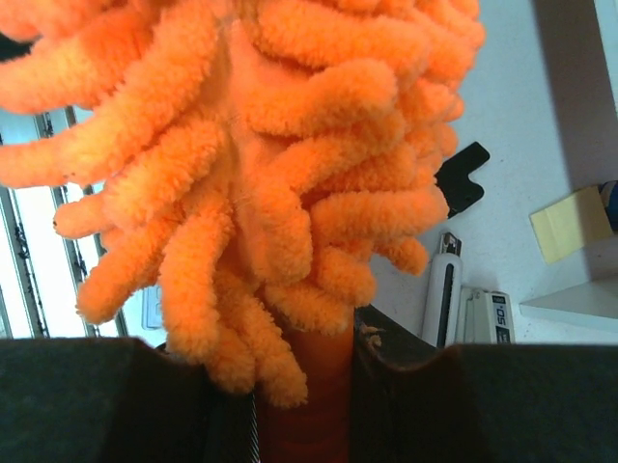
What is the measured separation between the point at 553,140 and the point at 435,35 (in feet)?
1.224

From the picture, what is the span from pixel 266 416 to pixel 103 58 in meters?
0.075

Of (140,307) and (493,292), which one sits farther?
(493,292)

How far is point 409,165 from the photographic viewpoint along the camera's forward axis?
0.071 metres

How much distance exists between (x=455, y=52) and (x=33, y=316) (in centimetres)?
28.0

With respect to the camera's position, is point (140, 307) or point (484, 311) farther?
point (484, 311)

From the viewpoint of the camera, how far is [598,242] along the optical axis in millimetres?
372

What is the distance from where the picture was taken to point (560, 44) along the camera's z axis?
0.379 meters

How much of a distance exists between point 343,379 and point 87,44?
0.079m

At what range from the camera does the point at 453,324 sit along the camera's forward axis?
315 millimetres

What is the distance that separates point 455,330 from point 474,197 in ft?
0.367

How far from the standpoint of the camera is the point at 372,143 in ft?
0.215

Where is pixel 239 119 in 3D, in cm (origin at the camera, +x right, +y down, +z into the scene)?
(-1.2, -2.1, 6.7)

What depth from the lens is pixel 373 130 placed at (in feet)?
0.212

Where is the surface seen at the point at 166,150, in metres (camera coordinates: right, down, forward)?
(-0.024, -0.014, 0.064)

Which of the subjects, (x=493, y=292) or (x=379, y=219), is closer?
(x=379, y=219)

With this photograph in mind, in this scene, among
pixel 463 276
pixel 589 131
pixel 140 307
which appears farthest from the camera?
pixel 589 131

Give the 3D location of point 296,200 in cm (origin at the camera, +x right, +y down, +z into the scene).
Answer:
(-0.2, -0.6, 6.9)

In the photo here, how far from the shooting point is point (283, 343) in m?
0.074

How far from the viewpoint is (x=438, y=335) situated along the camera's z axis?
0.311 metres

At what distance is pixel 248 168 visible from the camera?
70mm

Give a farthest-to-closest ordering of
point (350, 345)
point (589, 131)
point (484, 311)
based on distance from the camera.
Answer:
point (589, 131)
point (484, 311)
point (350, 345)

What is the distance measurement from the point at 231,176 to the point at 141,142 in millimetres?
16
